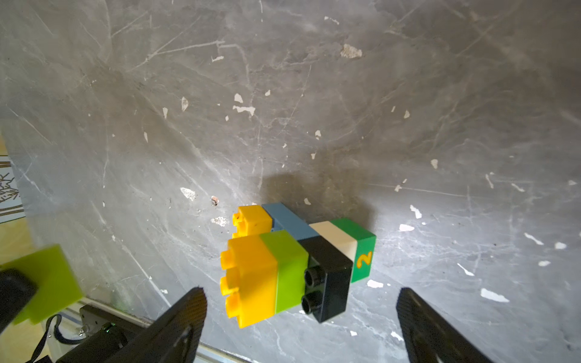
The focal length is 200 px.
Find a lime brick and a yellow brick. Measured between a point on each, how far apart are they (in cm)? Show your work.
Lime brick: at (291, 256), depth ≈ 11.2 cm
Yellow brick: at (249, 262), depth ≈ 10.3 cm
Difference in the image plane ≈ 2.1 cm
Depth difference = 11.2 − 10.3 = 0.9 cm
Straight-line distance = √(difference in the image plane² + depth difference²) = √(2.1² + 0.9²) = 2.3 cm
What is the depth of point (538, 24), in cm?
11.5
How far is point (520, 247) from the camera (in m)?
0.14
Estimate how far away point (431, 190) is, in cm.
14.8
